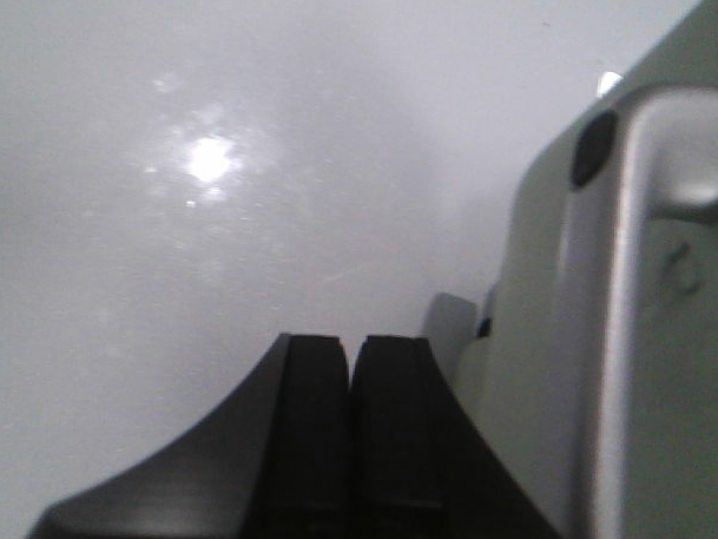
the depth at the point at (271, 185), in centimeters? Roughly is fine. 35
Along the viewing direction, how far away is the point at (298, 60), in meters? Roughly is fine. 0.38
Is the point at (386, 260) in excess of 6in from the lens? yes
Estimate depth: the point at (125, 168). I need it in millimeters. 319
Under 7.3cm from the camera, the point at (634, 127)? no
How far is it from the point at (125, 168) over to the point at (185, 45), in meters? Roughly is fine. 0.09
